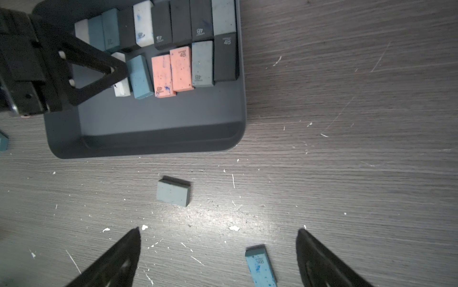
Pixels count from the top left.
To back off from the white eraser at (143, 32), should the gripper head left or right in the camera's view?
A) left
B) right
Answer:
B
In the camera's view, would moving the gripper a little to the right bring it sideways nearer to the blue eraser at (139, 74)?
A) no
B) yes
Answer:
A
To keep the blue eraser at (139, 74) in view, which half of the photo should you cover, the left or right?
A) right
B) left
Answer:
A
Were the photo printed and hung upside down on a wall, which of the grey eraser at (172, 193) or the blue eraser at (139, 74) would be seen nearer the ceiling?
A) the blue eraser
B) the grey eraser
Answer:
B
